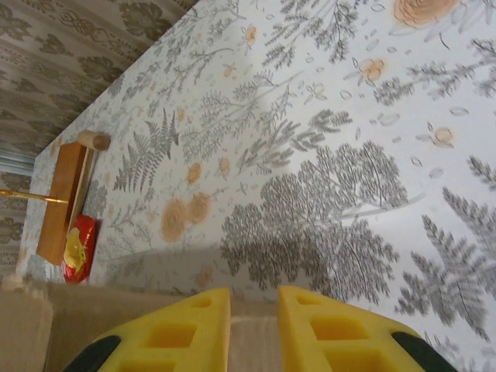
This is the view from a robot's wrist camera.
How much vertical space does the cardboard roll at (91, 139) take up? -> 2.7 centimeters.
